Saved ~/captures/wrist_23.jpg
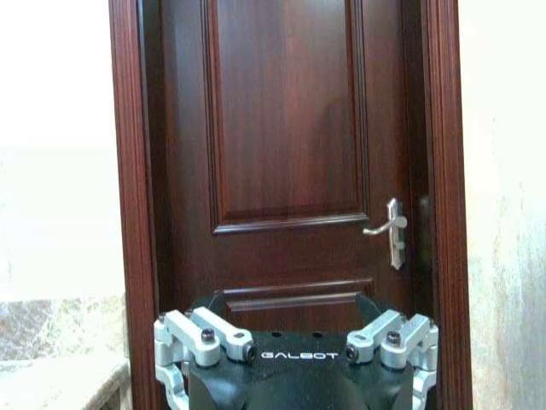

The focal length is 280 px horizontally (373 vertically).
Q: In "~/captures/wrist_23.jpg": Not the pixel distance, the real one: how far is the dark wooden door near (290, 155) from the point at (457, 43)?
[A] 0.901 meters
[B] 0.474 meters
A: [B] 0.474 meters
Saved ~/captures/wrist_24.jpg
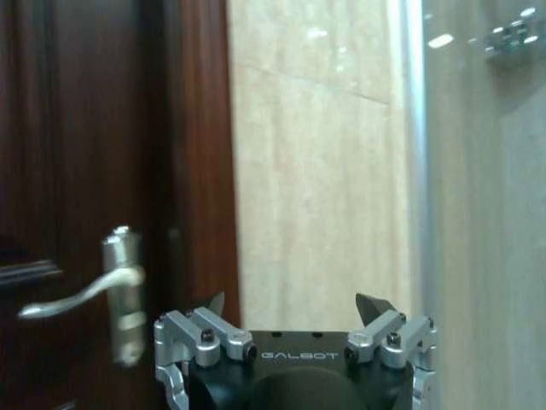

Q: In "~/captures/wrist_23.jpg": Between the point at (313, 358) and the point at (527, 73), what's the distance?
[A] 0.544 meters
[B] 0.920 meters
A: [B] 0.920 meters
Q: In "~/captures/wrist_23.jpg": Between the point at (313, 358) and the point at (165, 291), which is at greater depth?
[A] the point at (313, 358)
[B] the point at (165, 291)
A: [B] the point at (165, 291)
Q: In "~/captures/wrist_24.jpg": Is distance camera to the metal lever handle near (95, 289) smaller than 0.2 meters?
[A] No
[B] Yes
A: [A] No
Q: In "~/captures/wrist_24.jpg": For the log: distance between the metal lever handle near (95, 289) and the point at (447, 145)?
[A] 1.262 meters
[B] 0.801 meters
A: [B] 0.801 meters
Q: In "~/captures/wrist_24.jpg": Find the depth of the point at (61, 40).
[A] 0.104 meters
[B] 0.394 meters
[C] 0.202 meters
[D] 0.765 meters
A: [B] 0.394 meters
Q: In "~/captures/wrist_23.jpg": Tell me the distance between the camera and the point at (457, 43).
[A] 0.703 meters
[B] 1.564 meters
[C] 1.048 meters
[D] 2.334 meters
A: [A] 0.703 meters
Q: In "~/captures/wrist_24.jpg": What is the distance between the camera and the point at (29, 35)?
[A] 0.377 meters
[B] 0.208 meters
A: [A] 0.377 meters
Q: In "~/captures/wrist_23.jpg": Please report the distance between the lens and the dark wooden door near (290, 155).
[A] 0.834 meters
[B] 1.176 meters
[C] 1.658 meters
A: [A] 0.834 meters
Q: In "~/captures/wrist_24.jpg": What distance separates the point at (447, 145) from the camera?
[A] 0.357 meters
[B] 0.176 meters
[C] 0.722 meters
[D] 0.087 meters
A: [C] 0.722 meters
